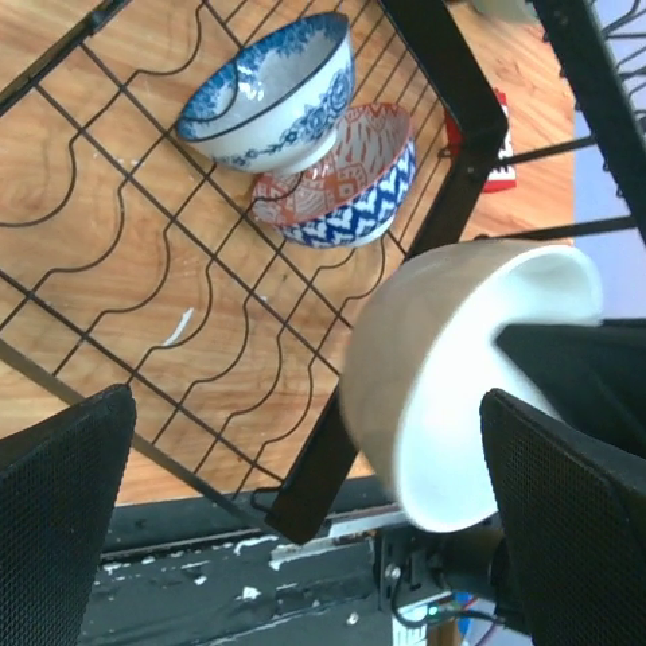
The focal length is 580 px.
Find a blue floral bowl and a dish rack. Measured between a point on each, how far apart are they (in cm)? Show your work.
Blue floral bowl: at (261, 113), depth: about 29.7 cm
Dish rack: at (67, 236), depth: about 33.1 cm
Offset across the image: about 12.7 cm
Depth offset = 33.1 - 29.7 = 3.4 cm
Total distance = sqrt(offset across the image^2 + depth offset^2) = sqrt(12.7^2 + 3.4^2) = 13.1 cm
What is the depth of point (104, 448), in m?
0.131
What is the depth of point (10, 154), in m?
0.315
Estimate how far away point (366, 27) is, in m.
0.495
